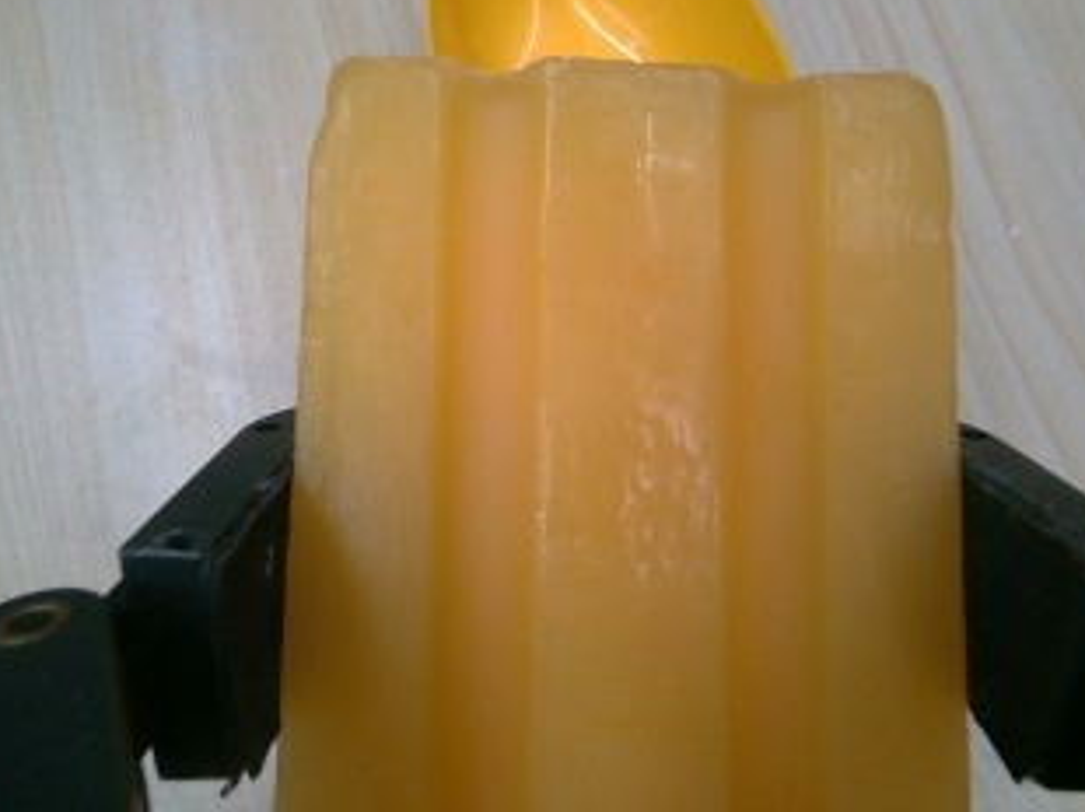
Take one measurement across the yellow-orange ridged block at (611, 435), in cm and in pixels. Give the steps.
True size ≈ 6.4 cm
Edge pixels: (299, 435), (953, 435)
Size in the image = 953 - 299 = 654 px
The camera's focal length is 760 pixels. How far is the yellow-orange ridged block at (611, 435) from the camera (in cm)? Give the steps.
Depth = focal length × true size / size in the image = 760 × 6.4 / 654 = 7.4 cm
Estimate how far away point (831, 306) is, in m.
0.07
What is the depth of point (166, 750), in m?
0.07
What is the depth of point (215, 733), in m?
0.07
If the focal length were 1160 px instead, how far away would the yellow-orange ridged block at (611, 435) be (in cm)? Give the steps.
Depth = focal length × true size / size in the image = 1160 × 6.4 / 654 = 11.4 cm
